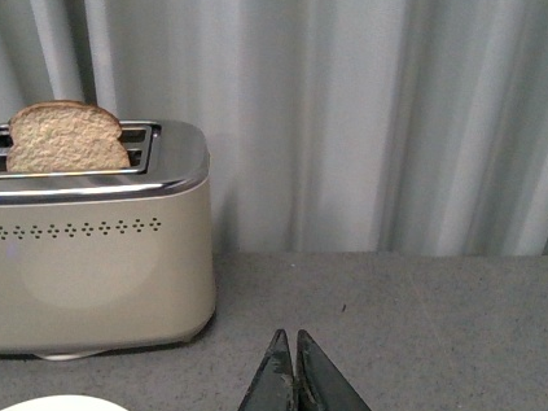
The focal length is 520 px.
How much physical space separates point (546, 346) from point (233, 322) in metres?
0.304

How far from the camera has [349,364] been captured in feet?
1.564

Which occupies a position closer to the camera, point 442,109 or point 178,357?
point 178,357

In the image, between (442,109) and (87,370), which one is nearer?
(87,370)

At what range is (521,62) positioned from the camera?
0.572 metres

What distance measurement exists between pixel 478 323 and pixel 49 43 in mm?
524

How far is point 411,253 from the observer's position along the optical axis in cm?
69.1

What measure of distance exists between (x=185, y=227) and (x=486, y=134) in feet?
1.175

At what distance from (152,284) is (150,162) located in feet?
0.342

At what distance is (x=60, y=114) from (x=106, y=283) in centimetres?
14.5

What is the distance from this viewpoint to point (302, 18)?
0.566m

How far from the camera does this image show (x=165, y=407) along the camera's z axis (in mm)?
425

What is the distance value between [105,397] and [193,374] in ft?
0.261

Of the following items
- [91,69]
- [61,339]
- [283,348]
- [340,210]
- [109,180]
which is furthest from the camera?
[340,210]

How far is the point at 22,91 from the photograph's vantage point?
55.8cm

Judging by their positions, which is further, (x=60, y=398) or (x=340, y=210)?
(x=340, y=210)

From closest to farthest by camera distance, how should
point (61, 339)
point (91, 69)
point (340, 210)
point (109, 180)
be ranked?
1. point (109, 180)
2. point (61, 339)
3. point (91, 69)
4. point (340, 210)

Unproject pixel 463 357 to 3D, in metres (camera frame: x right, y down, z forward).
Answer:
(0.178, 0.143, 0.493)

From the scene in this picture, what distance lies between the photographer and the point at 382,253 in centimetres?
64.9

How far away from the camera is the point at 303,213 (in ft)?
2.221

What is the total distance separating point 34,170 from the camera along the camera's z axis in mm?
424

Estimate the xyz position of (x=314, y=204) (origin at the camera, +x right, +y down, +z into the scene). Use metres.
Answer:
(0.050, -0.001, 0.667)

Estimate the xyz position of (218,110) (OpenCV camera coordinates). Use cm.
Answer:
(-6.4, -10.7, 58.8)
